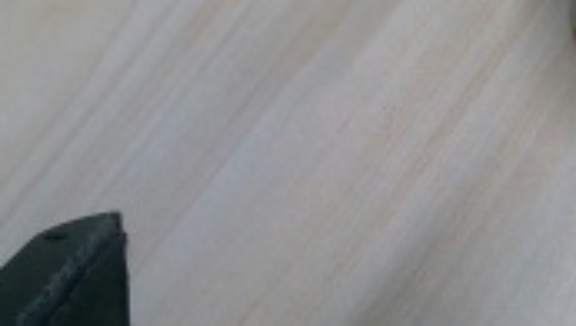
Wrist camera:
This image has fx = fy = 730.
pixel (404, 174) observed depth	0.171 m
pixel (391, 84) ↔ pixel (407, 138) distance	0.015 m
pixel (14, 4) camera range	0.186 m
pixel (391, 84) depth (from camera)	0.180 m
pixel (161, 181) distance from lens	0.168 m
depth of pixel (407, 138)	0.174 m
